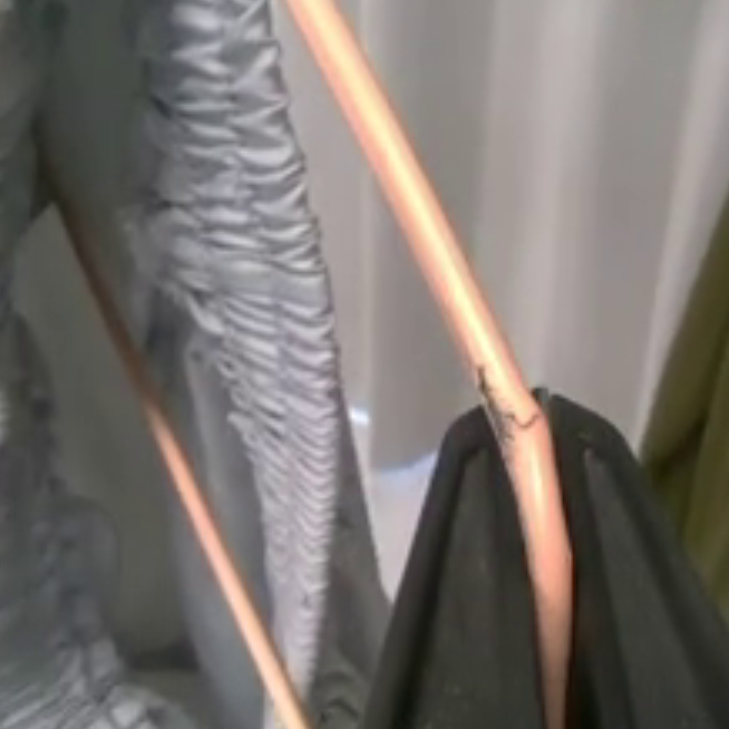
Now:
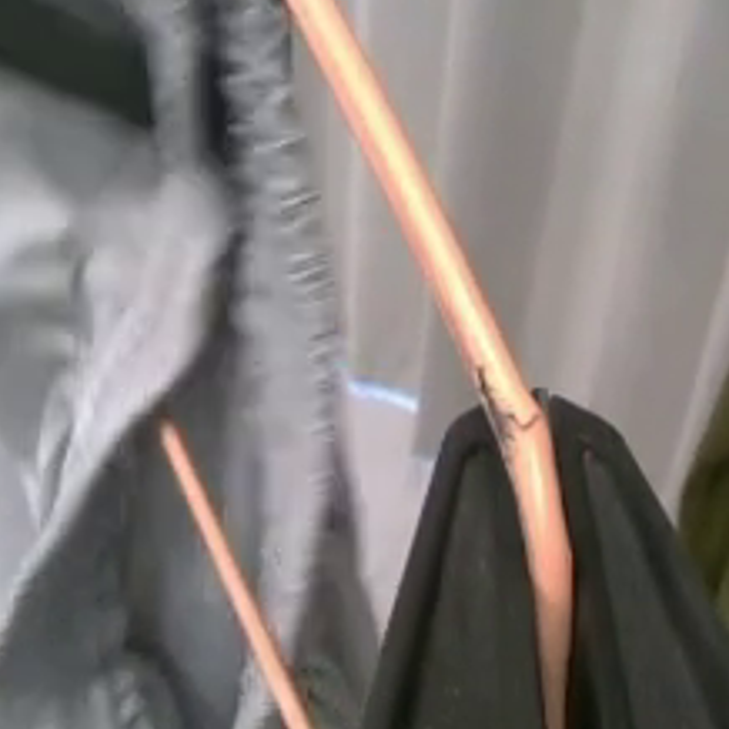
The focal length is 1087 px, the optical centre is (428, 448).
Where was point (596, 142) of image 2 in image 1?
[521, 140]
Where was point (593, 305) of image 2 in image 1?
[535, 303]
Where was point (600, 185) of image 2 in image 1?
[529, 183]
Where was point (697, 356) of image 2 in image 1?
[642, 344]
